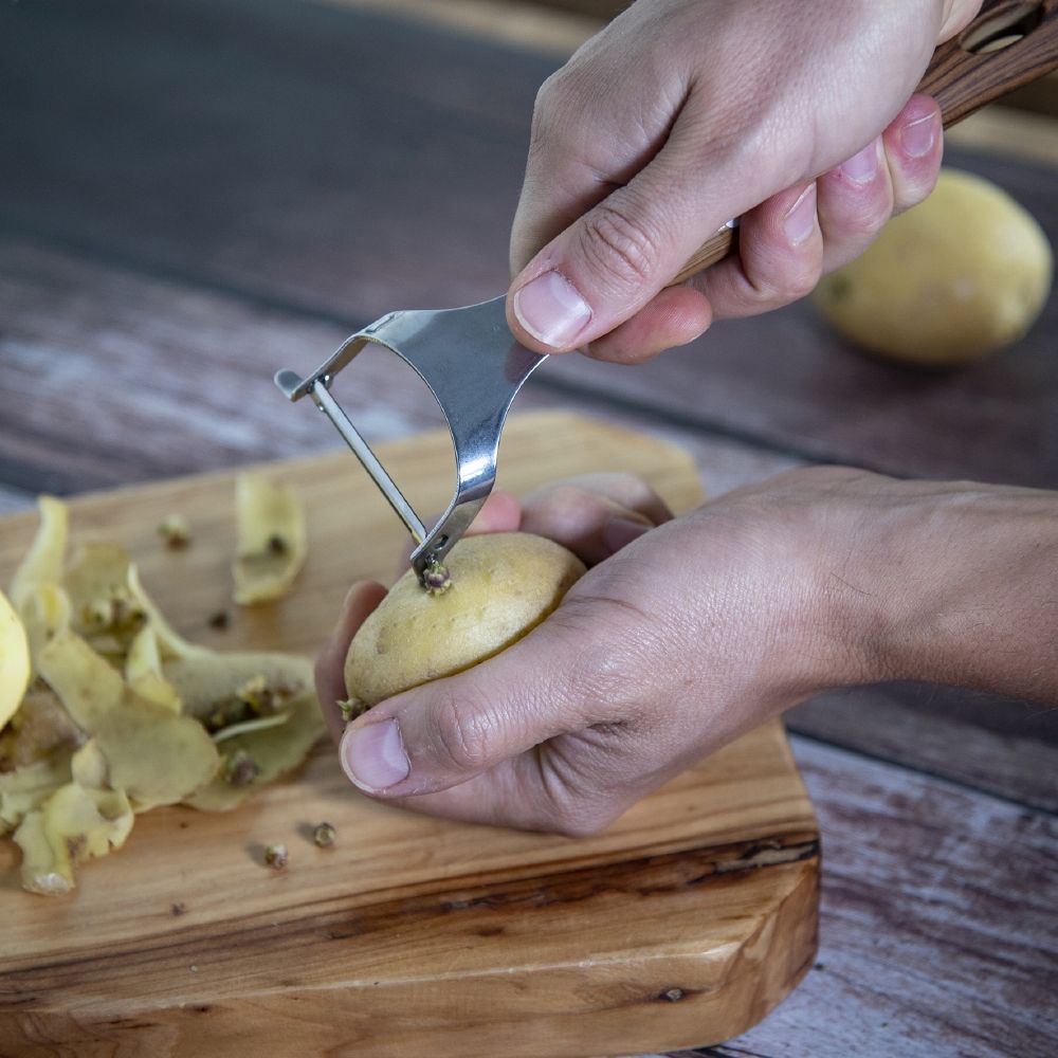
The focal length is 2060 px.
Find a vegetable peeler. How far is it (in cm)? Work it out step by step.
Position in the image: (461, 394)
Edges: (421, 580), (442, 309)
Apparent size = sqrt((442 - 421)^2 + (580 - 309)^2) = 272 px
Real size ≈ 6.5 cm
Distance from the camera = focal length * real size / apparent size = 2060 * 6.5 / 272 = 49.2 cm
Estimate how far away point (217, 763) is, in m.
0.527
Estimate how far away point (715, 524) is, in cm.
49.9
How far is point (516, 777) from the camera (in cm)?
50.8
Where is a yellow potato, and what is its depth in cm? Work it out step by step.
Position in the image: (457, 615)
Edges: (345, 682), (569, 551)
Apparent size = sqrt((569 - 345)^2 + (682 - 551)^2) = 259 px
Real size ≈ 6.3 cm
Distance from the camera = focal length * real size / apparent size = 2060 * 6.3 / 259 = 50.1 cm
